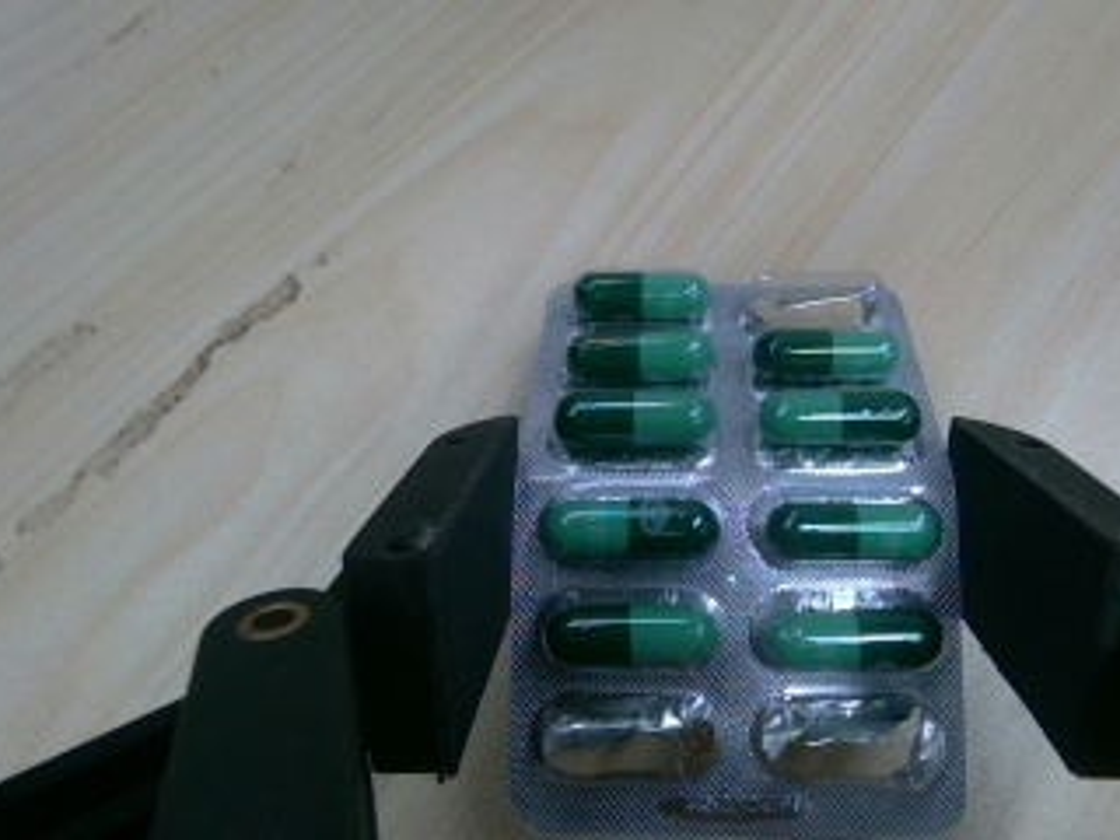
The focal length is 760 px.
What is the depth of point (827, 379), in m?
0.093
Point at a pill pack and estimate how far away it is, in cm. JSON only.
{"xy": [740, 705], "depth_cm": 8.0}
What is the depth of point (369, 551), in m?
0.065
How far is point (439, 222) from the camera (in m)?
0.148
